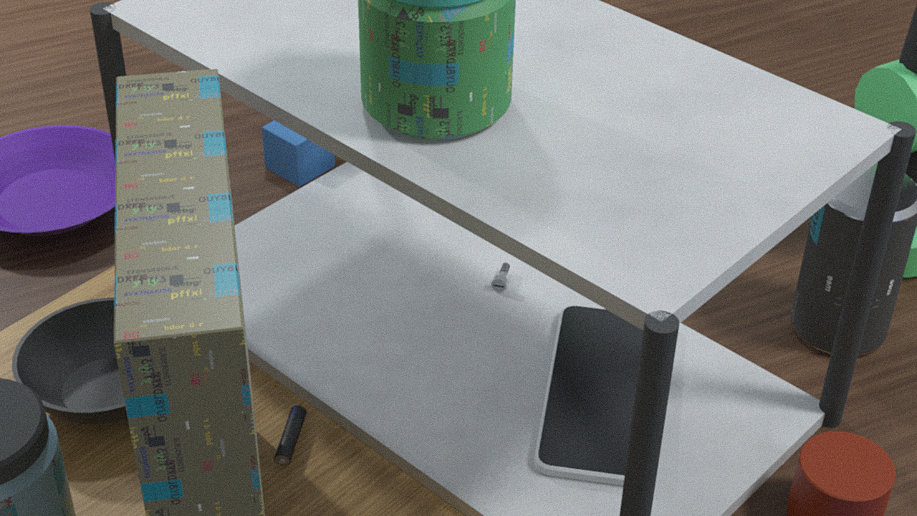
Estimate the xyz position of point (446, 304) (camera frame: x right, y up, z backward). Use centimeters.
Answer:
(-0.8, -3.2, -97.7)

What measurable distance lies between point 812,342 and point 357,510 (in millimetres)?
336

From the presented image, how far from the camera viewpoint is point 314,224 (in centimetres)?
104.6

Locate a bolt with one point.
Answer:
(501,279)

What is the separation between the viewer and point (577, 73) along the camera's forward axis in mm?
811

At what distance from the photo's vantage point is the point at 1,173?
1.094 meters

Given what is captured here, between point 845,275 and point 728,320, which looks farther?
point 728,320

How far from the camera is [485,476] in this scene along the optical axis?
2.793 feet

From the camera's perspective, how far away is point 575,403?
890mm

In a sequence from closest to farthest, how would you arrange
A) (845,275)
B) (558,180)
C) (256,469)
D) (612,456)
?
1. (256,469)
2. (558,180)
3. (612,456)
4. (845,275)

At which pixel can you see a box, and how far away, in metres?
(181, 301), 0.582 metres

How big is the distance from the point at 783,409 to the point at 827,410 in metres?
0.028

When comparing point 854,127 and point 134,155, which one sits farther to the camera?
point 854,127

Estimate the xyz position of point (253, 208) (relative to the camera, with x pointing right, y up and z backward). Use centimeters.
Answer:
(-15.8, 3.8, -108.0)

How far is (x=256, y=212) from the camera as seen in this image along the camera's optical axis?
107.6 centimetres

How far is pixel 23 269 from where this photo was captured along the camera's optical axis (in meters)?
1.018

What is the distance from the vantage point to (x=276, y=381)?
0.929 m

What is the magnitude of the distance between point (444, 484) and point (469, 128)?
0.228 m

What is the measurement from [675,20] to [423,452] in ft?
2.010
